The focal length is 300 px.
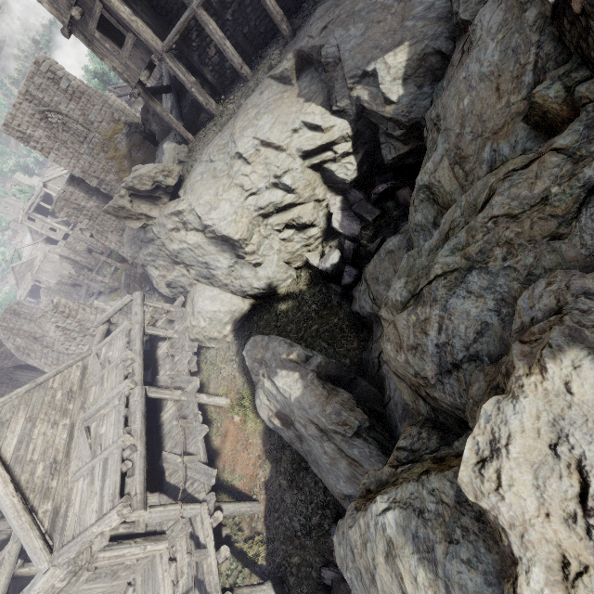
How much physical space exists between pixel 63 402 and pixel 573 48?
17092 millimetres

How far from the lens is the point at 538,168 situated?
3.53m

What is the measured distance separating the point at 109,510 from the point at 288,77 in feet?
52.0

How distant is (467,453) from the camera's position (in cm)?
217

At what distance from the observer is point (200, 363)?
17172 millimetres

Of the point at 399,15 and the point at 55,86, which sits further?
the point at 55,86

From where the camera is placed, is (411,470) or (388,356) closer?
(411,470)

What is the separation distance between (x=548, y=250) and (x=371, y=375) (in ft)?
22.3

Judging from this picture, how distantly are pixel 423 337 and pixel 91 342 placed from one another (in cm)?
2390

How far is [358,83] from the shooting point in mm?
9867

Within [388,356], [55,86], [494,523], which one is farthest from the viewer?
[55,86]

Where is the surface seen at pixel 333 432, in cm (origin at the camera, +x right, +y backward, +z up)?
(89, -720, -328)

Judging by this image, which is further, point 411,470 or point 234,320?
point 234,320

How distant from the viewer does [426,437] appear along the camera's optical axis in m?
3.99

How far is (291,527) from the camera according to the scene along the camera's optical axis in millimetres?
10109

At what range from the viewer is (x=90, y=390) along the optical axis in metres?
12.9

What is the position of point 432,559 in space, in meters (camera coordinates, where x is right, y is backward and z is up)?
(1.20, -2.63, -2.32)

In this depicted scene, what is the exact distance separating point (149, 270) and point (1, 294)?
5951 centimetres

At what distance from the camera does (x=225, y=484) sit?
12.7 metres

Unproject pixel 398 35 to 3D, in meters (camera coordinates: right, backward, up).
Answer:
(2.96, -8.66, 7.62)

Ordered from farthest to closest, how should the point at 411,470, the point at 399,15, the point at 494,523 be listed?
the point at 399,15
the point at 411,470
the point at 494,523

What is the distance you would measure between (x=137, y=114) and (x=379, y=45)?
2672 cm

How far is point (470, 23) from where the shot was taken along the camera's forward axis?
6.59m
